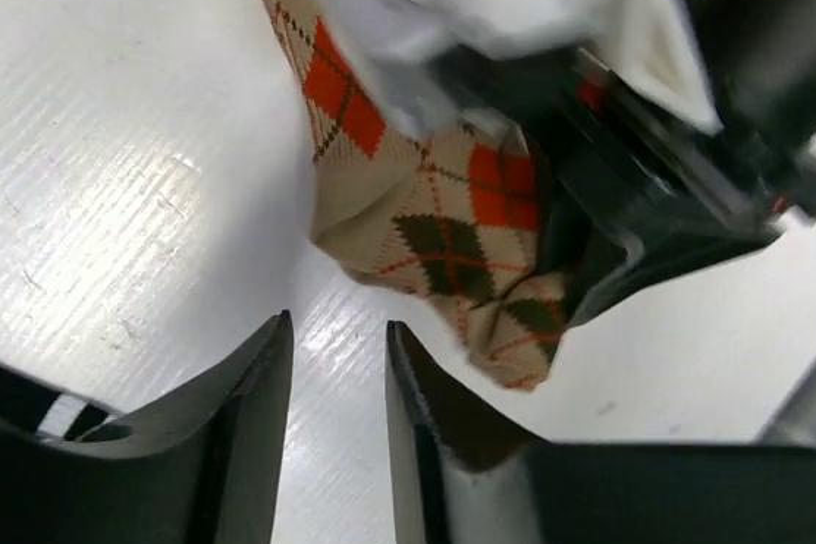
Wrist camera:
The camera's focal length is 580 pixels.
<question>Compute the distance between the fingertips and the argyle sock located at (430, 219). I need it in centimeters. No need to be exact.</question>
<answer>The straight-line distance between the gripper tips and the argyle sock located at (430, 219) is 9cm.</answer>
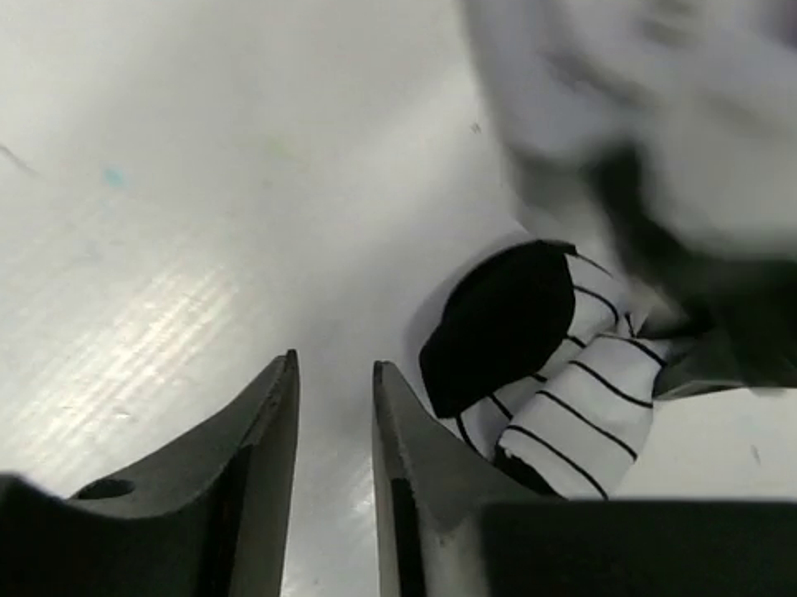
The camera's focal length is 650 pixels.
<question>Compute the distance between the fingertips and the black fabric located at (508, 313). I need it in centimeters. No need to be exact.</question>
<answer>The straight-line distance between the gripper tips and the black fabric located at (508, 313) is 9cm.</answer>
